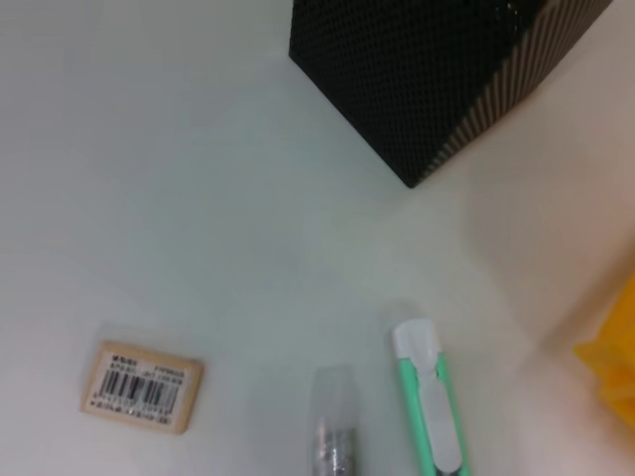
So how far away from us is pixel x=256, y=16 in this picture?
About 9.3 inches from the camera.
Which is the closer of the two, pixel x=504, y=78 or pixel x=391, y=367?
The closer one is pixel x=504, y=78.
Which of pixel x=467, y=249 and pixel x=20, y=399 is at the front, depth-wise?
pixel x=20, y=399
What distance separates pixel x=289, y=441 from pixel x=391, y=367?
approx 1.6 inches
